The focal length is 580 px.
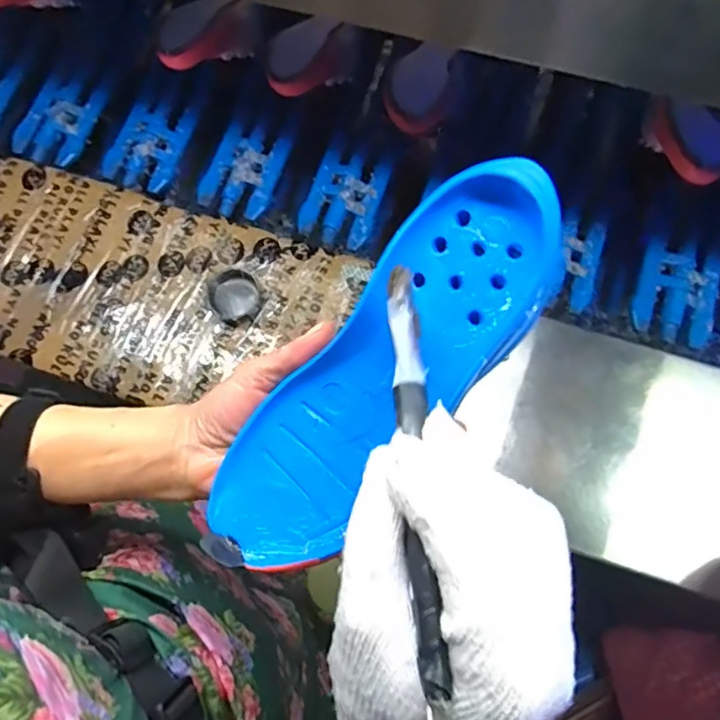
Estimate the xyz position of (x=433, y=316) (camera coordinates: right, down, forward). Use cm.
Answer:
(3.7, -2.1, 28.5)

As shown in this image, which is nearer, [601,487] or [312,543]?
[312,543]

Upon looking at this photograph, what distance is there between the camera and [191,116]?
0.785m

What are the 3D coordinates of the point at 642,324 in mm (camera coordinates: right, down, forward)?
(326, -41, 664)

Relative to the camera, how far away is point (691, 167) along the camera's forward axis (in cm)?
60.4

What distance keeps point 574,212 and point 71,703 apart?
0.681 meters

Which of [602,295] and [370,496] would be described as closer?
[370,496]

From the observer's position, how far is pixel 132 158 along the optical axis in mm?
765

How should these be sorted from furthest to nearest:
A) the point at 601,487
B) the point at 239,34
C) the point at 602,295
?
1. the point at 602,295
2. the point at 239,34
3. the point at 601,487

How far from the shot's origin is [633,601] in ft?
2.056

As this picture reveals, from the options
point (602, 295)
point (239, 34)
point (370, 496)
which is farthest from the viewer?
point (602, 295)

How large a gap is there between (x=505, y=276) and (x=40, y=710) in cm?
25.4

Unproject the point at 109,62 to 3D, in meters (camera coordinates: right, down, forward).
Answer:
(-0.348, -0.413, 0.812)

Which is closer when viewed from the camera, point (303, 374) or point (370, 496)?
point (370, 496)

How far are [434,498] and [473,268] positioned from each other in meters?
0.125

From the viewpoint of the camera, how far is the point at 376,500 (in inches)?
8.38

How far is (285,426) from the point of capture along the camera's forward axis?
309 mm

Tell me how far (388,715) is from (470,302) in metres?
0.177

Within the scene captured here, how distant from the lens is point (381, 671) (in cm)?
20.1

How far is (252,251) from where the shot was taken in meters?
0.686

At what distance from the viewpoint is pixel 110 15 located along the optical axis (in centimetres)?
81.1

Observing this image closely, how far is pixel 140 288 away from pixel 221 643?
17.98 inches

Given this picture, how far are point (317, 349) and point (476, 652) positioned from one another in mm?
162
